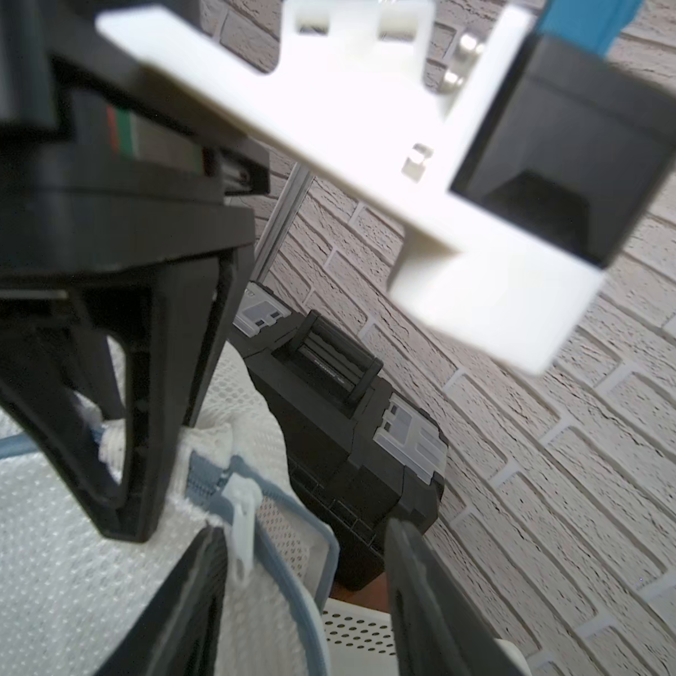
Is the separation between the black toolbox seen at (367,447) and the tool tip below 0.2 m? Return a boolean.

False

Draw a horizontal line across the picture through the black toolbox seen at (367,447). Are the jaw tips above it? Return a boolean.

False

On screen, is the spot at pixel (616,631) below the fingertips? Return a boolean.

True

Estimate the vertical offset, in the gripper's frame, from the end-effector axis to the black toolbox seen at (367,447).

Down by 0.224 m

